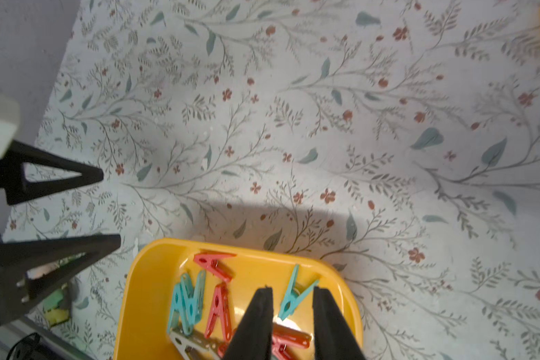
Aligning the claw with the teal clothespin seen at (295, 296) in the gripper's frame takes 0.3cm right and 14.0cm down.
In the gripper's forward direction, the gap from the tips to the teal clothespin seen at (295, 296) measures 10.7cm.
